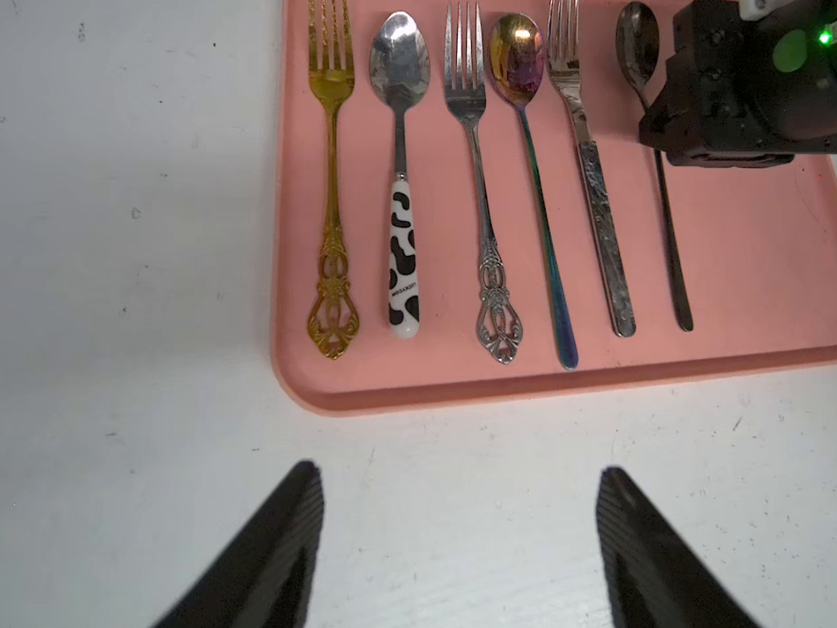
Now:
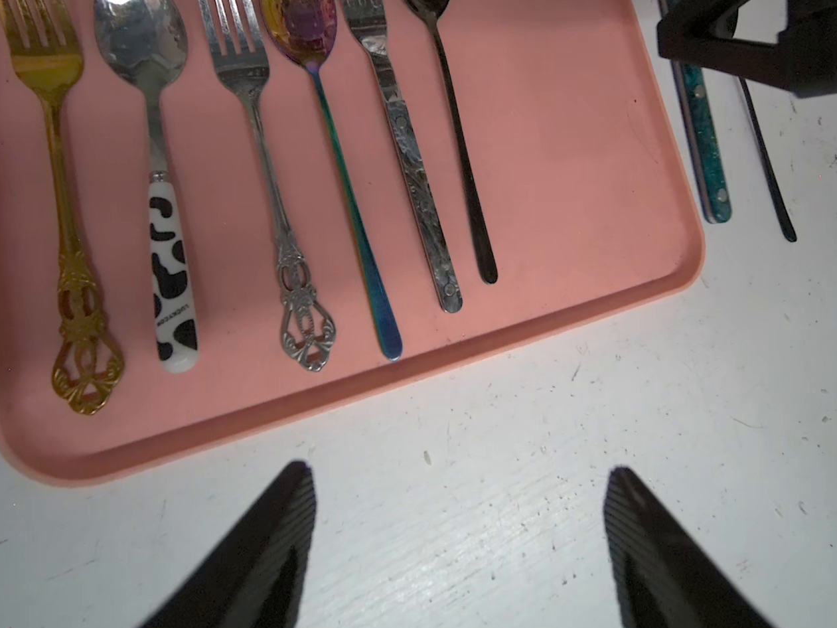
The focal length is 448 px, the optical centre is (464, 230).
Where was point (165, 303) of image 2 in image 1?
[400, 278]
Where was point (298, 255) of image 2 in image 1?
[497, 260]
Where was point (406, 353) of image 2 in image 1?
[580, 366]
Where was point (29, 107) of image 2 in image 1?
[316, 113]
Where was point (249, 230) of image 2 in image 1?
[461, 232]
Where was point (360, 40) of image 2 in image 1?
[558, 87]
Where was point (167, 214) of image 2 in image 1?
[406, 207]
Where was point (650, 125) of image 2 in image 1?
[819, 195]
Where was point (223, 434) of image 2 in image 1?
[426, 402]
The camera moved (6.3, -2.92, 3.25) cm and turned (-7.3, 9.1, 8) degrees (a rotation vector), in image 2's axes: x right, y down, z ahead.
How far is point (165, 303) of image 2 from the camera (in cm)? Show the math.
In image 1: (400, 278)
Lens distortion: small
Corrected for the turn = (400, 278) rotated by (7.3, -9.1, -8) degrees = (330, 235)
Shift in x = 330 - 165 = 165 px
Pixels from centre = 330 - 464 = -134 px
Depth = (focal length × move right - pixels from centre × move ahead) / shift = (448 × 6.3 - (-134) × 3.25) / 165 = (2822.4 - (-435.5)) / 165 = 3257.9 / 165 = 19.7 cm
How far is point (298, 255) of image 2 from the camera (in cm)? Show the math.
In image 1: (497, 260)
Lens distortion: small
Corrected for the turn = (497, 260) rotated by (7.3, -9.1, -8) degrees = (426, 203)
Shift in x = 426 - 298 = 128 px
Pixels from centre = 426 - 464 = -38 px
Depth = (focal length × move right - pixels from centre × move ahead) / shift = (448 × 6.3 - (-38) × 3.25) / 128 = (2822.4 - (-123.5)) / 128 = 2945.9 / 128 = 23.0 cm
